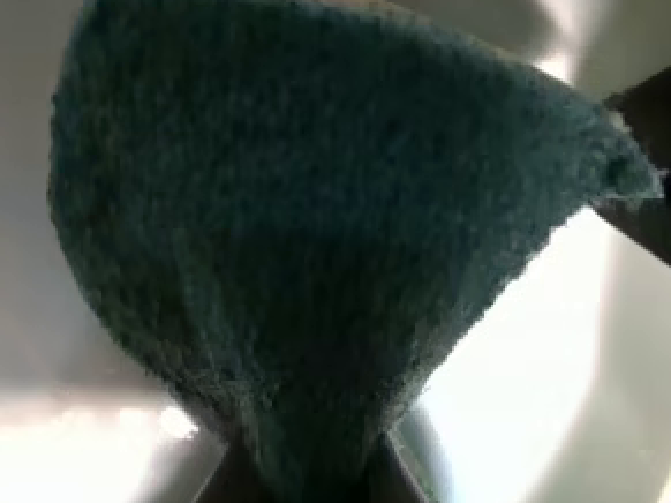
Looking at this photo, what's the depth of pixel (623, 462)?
Approximately 0.125 m
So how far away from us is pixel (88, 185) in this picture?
Approximately 0.082 m
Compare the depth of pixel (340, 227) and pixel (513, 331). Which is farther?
Pixel (513, 331)
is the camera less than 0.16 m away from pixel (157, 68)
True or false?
True
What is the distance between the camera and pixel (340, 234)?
Approximately 0.075 m
